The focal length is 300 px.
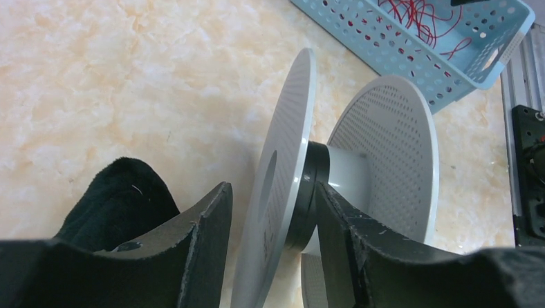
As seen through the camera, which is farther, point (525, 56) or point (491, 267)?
point (525, 56)

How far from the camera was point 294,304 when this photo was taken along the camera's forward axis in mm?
287

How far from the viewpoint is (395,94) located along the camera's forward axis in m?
0.18

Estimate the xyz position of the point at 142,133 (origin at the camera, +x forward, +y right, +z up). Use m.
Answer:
(0.321, -0.140, 0.022)

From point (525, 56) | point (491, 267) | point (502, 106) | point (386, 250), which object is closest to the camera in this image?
point (491, 267)

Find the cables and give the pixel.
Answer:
(404, 7)

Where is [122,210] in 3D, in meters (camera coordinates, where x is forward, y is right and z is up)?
(0.190, -0.095, -0.036)

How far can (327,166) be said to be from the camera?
0.624ft

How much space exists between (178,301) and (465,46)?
569 millimetres

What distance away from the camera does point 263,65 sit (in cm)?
38.8

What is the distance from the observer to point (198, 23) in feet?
1.29

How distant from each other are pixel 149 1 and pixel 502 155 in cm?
52.6

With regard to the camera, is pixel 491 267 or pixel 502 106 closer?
pixel 491 267

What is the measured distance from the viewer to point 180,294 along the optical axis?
0.226 ft

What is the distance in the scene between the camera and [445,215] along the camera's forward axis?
357 millimetres

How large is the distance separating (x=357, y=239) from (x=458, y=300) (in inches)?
1.59

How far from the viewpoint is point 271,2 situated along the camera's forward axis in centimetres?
43.5

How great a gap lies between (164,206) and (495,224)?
15.30 inches
